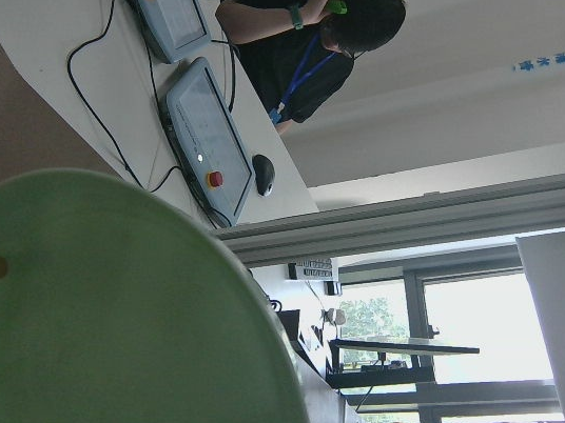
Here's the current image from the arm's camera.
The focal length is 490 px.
Input: what is distance of the plate located at <97, 326> to the camera
A rough figure will do. Not visible? Then just say "not visible".
Output: ~21 centimeters.
Input: Of the spot at <114, 418> and the operator located at <307, 41>, which has the smaller depth? Not visible? Then just say "not visible".
Output: The spot at <114, 418>.
Input: What's the camera's distance to the spot at <28, 261>? A rough figure will do.
Output: ~21 centimeters.
Input: Quick one: the spot at <468, 232> nearer the lens than the spot at <71, 385>? (Y/N)
Output: N.
